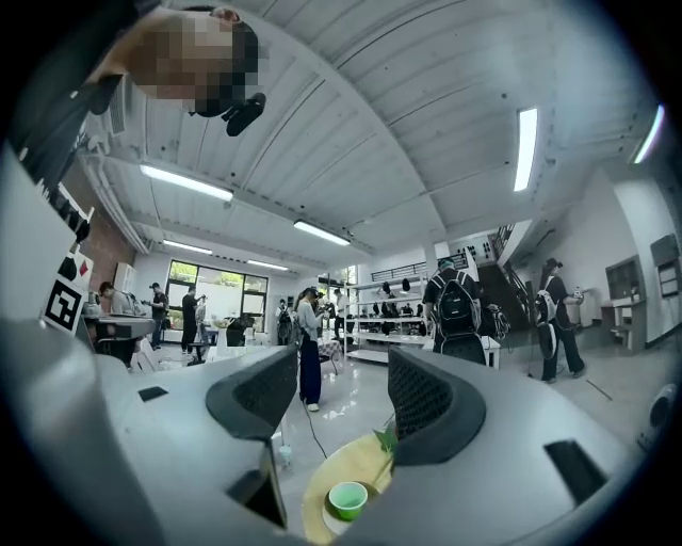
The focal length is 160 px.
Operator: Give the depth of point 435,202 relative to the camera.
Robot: 231 cm.
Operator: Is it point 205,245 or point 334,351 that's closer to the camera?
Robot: Point 334,351.
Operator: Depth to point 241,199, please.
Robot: 196 cm.
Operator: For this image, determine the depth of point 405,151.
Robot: 151 cm.
